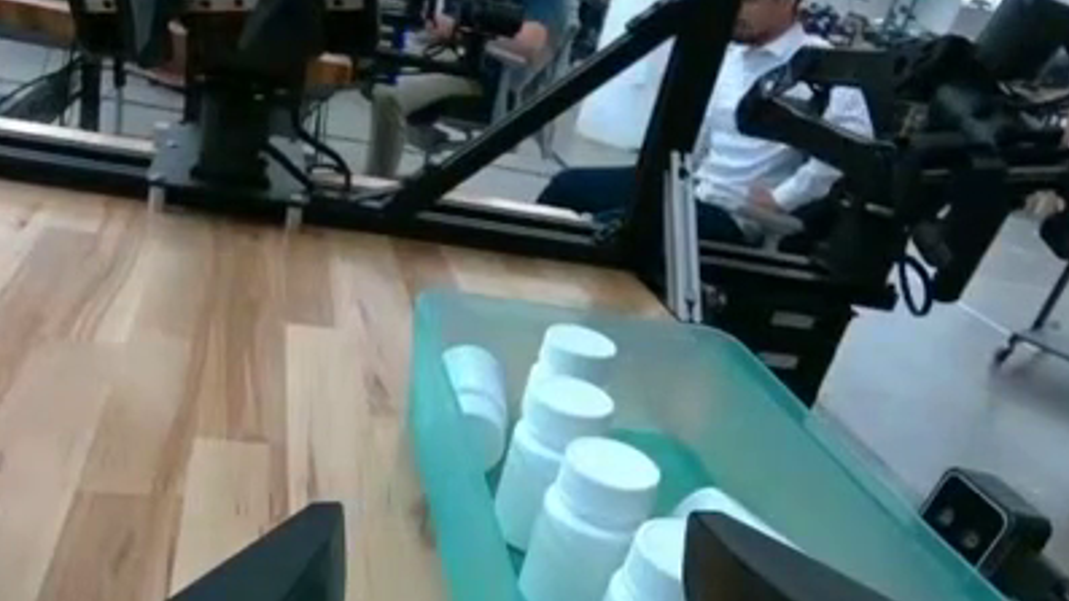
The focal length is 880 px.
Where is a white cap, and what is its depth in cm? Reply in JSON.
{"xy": [607, 486], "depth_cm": 31.4}
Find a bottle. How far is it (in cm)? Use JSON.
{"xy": [569, 410], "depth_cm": 35.8}
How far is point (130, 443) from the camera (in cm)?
39.9
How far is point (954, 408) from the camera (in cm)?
334.4
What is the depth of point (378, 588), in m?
0.347
